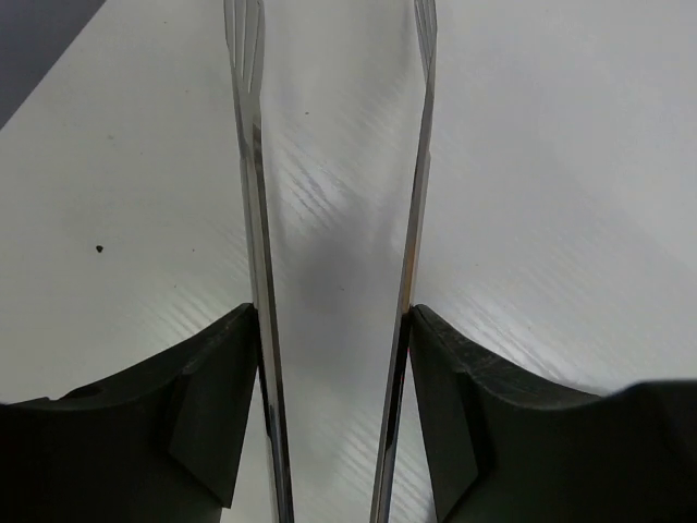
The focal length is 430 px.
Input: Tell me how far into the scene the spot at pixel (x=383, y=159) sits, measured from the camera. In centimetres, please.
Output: Somewhere near 18.8 cm.
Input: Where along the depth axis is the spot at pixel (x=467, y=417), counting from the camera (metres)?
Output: About 0.079 m.
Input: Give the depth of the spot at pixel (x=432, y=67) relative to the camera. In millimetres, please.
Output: About 187 mm.
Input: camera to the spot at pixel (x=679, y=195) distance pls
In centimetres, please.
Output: 19.4 cm or so.
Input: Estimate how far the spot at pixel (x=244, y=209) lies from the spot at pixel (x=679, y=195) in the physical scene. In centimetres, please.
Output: It comes to 19.8 cm.
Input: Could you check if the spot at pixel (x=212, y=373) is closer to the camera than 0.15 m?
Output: Yes.
